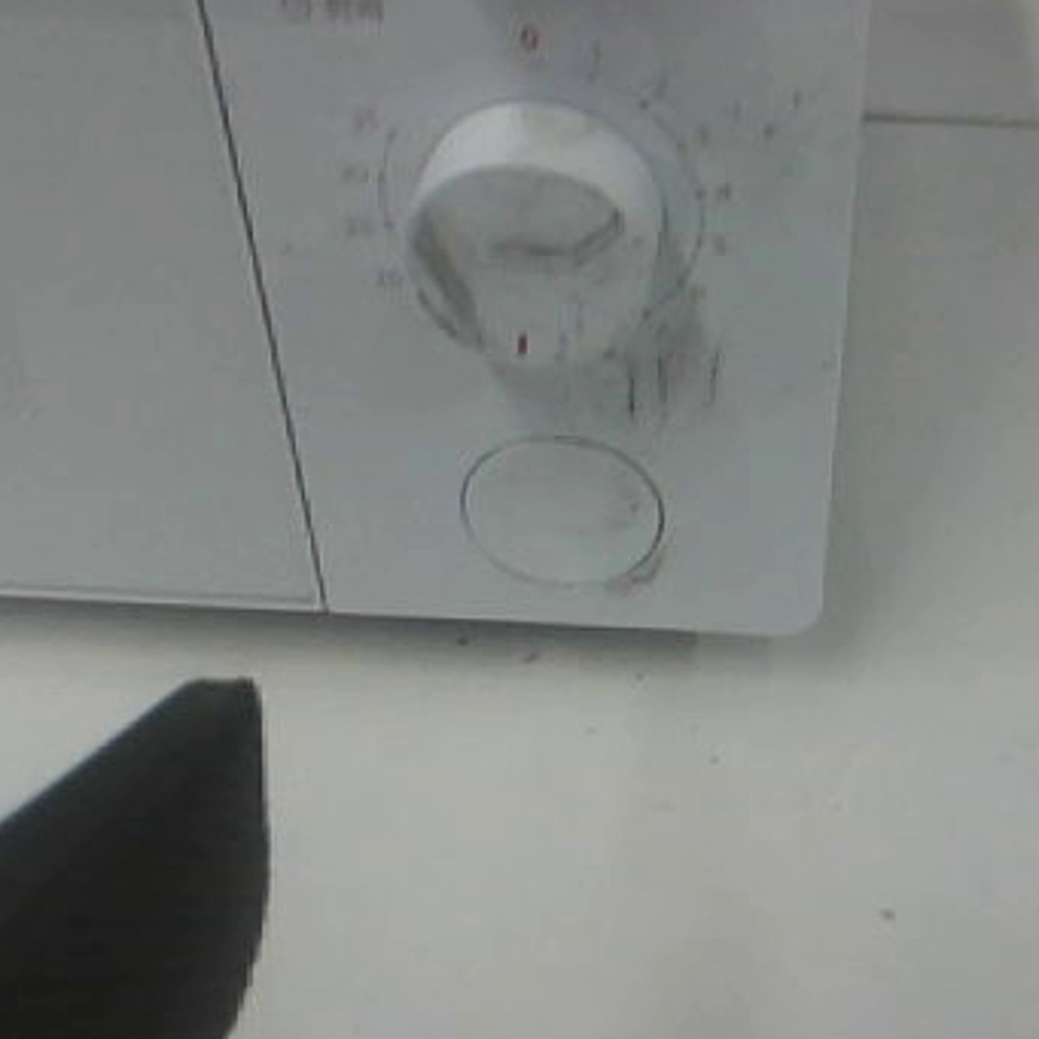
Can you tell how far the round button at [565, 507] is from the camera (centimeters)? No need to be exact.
27

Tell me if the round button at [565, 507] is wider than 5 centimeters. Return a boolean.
false

